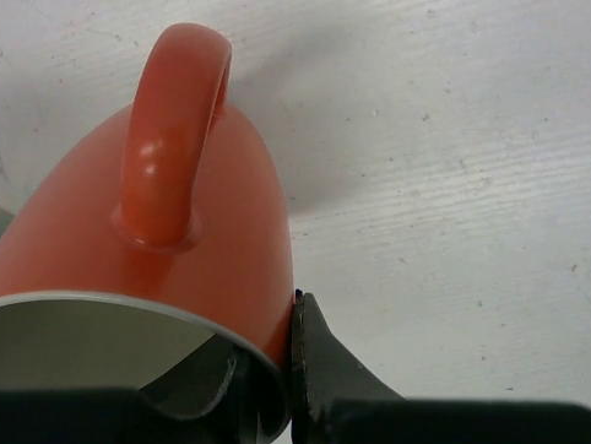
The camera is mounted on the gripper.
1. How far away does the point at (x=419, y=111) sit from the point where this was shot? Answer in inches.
roughly 7.7 inches
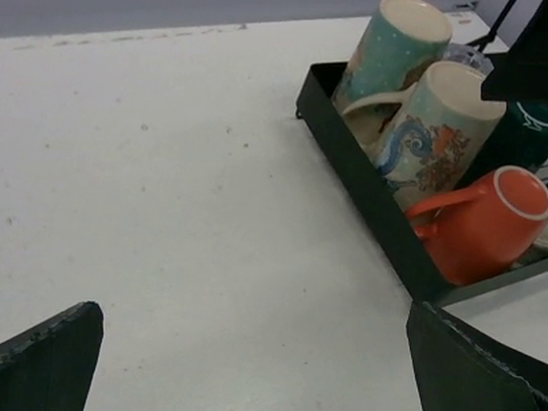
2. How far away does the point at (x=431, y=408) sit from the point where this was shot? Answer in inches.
roughly 4.9 inches
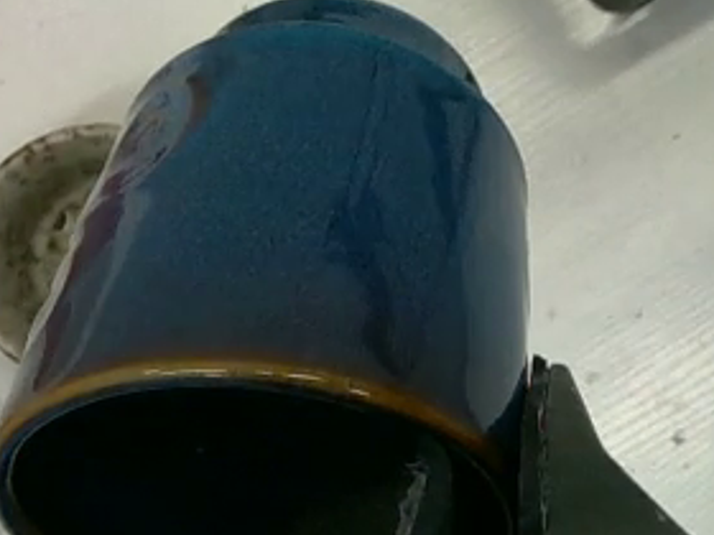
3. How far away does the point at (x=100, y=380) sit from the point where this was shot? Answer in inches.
roughly 4.5 inches
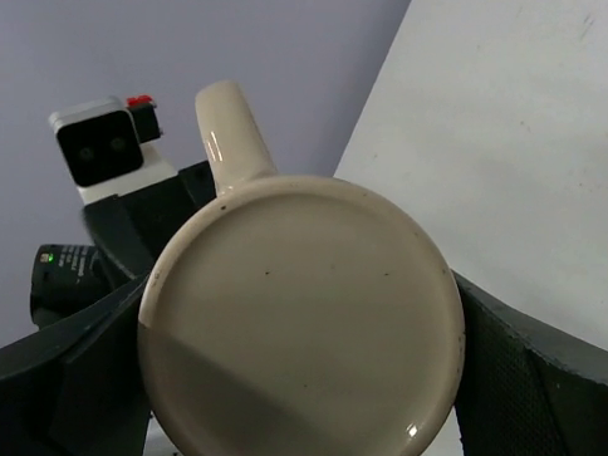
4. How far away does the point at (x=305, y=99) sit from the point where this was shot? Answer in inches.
roughly 28.2 inches
